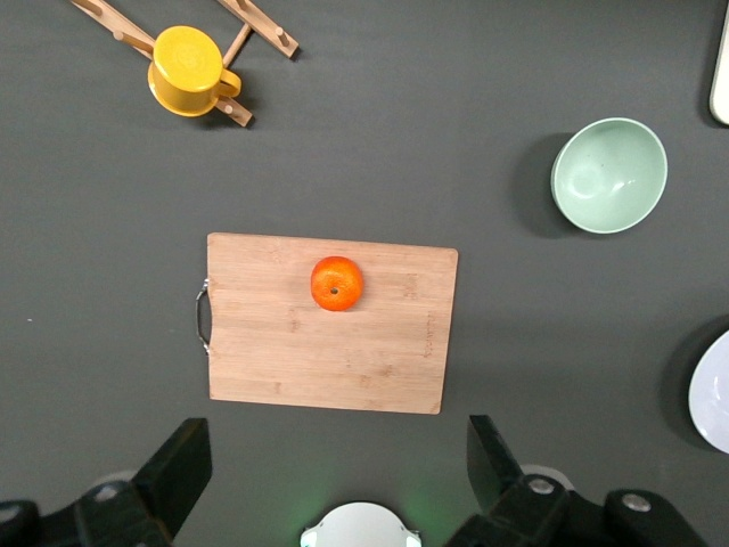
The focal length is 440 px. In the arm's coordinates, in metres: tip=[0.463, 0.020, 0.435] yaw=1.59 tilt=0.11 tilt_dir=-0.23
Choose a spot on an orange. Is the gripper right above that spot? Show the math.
Orange: at (337, 284)
Spot straight below the gripper: (368, 262)
Offset right in the image ~ -0.036 m
Offset up in the image ~ -0.016 m
Image right, in the arm's axes = (cos(yaw), sin(yaw)) = (cos(1.59), sin(1.59)) = (-0.019, 1.000)
Image up, in the arm's axes = (-sin(yaw), cos(yaw)) = (-1.000, -0.019)
Move = offset right * image right + offset up * image up = -0.036 * (-0.019, 1.000) + (-0.016) * (-1.000, -0.019) = (0.017, -0.036) m
Target = tip + move = (0.463, 0.020) + (0.017, -0.036) = (0.480, -0.016) m
Distance to move = sqrt(0.017**2 + (-0.036)**2) = 0.040 m
Lined up (within 0.02 m)? 0.040 >= 0.02, so no
